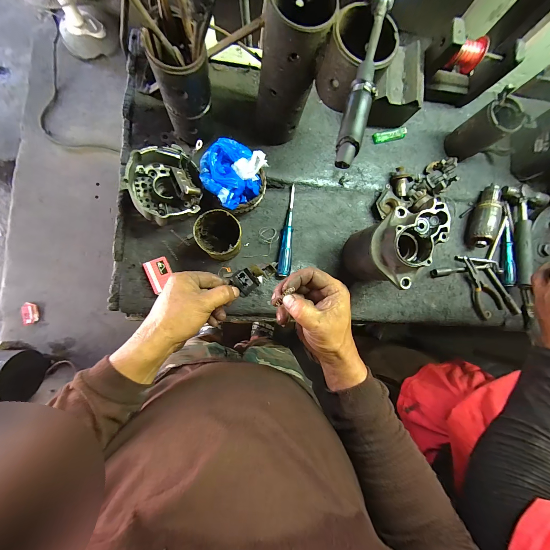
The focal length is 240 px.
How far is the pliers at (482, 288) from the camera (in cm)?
54.9
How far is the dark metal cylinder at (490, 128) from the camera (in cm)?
51.9
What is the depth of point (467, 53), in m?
0.443
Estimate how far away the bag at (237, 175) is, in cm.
43.4
